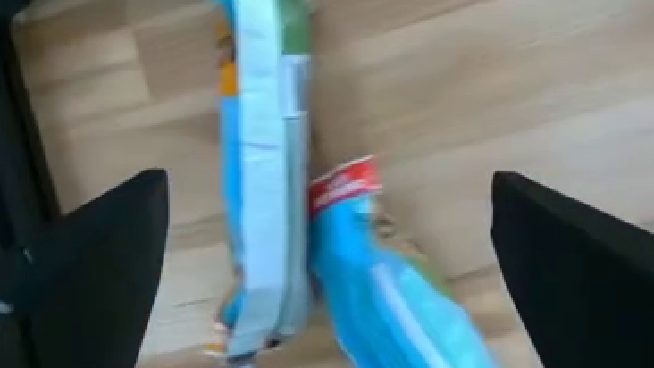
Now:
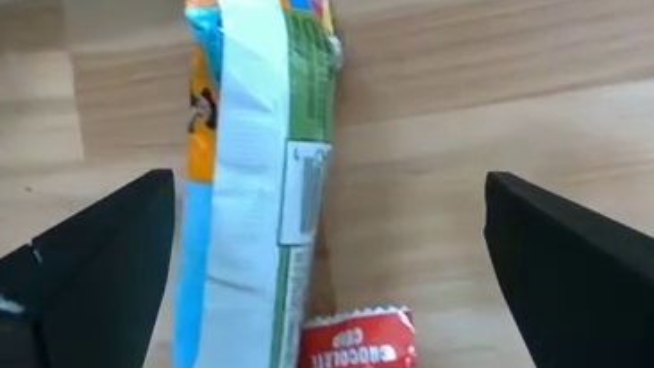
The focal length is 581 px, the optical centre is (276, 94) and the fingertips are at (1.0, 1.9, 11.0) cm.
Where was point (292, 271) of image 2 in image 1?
[294, 134]
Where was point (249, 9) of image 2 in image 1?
out of view
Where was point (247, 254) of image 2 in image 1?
[264, 124]
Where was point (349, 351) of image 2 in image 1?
[339, 188]
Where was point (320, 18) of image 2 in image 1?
out of view
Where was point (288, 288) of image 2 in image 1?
[293, 144]
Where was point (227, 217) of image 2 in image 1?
[251, 104]
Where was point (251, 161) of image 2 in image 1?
[260, 70]
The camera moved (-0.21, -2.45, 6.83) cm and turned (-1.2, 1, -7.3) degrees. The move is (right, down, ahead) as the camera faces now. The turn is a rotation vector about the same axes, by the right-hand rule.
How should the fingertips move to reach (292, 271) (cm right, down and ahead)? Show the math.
Same point in image 1: (294, 134)
Lens distortion: small
With the camera's turn undone = (294, 134) rotated by (1.2, -1, 7.3) degrees = (279, 123)
Disparity in y = 123 - 271 = -148 px
Pixels from centre = 123 - 94 = 29 px
Depth = (focal length * move down - pixels from centre * move ahead) / disparity = (581 * (-2.45) - 29 * 6.83) / (-148) = (-1423.45 - 198.07) / (-148) = -1621.52 / (-148) = 11.0 cm
Right of the camera = (x - centre x) * depth / focal length = (292 - 276) * 11.0 / 581 = 0.3 cm
Down from the camera = (y - centre y) * depth / focal length = (271 - 94) * 11.0 / 581 = 3.4 cm
Offset = (right, down, depth) - fingertips = (0.3, 3.4, 11.0) - (1.0, 1.9, 11.0) = (-0.7, 1.5, 0.0) cm
Between the fingers? maybe
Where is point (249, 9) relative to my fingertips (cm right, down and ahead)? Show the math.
Same point in image 1: out of view, so can't triangulate
Depth by eye ≈ 11.1 cm
Right of the camera = (x - centre x) * depth / focal length = (249 - 276) * 11.1 / 581 = -0.5 cm
Down from the camera = (y - centre y) * depth / focal length = (9 - 94) * 11.1 / 581 = -1.6 cm
Offset = (right, down, depth) - fingertips = (-0.5, -1.6, 11.1) - (1.0, 1.9, 11.0) = (-1.5, -3.5, 0.1) cm
Between the fingers? no
